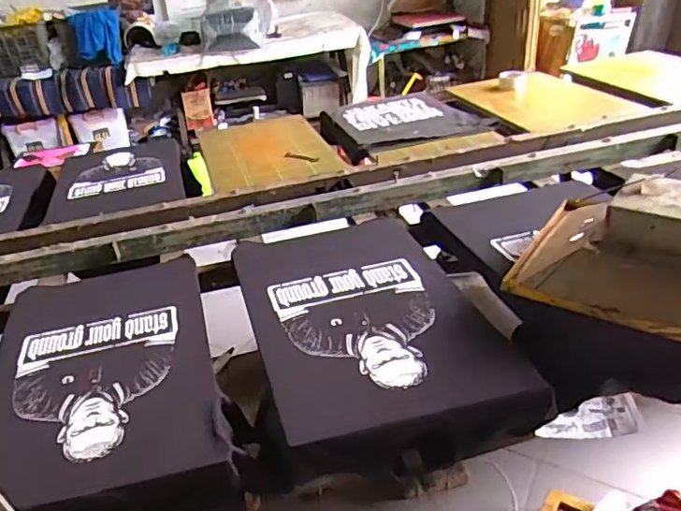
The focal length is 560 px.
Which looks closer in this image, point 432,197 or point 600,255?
point 600,255

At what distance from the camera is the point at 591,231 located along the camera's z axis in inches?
40.26

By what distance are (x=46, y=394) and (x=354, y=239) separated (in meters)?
0.762

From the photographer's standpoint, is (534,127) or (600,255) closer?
(600,255)

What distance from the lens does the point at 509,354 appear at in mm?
931

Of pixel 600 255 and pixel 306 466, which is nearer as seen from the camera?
pixel 306 466

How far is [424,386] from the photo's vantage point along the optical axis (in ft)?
2.933

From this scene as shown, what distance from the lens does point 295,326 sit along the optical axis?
1028 millimetres

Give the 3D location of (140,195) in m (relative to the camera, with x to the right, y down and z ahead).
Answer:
(-0.609, -0.185, 1.656)

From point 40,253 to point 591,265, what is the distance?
1.144 meters

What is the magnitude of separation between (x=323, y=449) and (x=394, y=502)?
0.979 metres

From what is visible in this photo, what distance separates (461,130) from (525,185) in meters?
0.314

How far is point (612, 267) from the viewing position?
3.221 ft

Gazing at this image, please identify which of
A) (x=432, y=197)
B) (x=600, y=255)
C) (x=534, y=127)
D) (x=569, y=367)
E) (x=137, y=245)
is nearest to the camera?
(x=600, y=255)

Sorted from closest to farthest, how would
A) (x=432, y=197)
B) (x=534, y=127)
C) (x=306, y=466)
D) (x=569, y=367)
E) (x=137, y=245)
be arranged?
(x=306, y=466) < (x=569, y=367) < (x=137, y=245) < (x=432, y=197) < (x=534, y=127)

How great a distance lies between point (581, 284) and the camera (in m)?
1.007

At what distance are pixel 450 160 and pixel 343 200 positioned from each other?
32.1 centimetres

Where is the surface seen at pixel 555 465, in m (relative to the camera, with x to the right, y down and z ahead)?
(0.628, 0.624, 1.767)

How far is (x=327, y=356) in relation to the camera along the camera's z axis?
0.961m

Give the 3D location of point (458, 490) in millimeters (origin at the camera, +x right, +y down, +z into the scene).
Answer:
(348, 707, 1747)

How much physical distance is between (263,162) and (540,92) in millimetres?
1014

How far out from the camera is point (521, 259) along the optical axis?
1100mm

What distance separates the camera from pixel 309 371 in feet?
3.051
